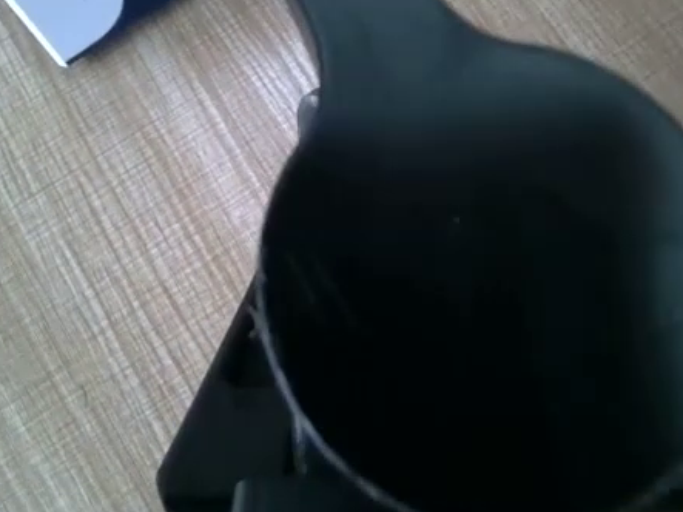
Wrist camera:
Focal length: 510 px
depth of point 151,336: 16.6 centimeters.
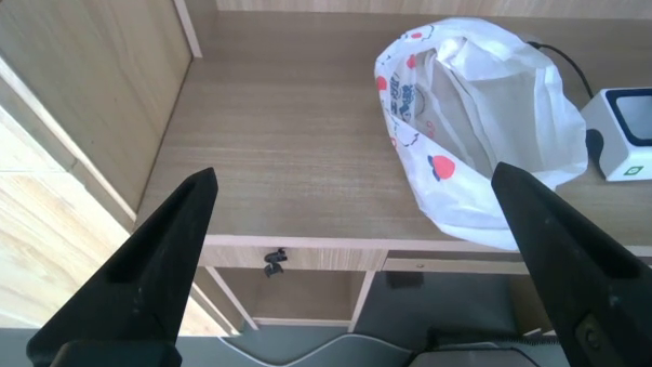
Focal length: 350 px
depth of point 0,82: 25.3 centimeters.
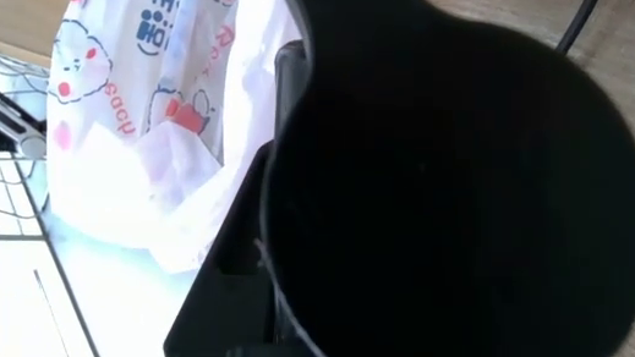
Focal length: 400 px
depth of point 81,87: 33.7 centimeters.
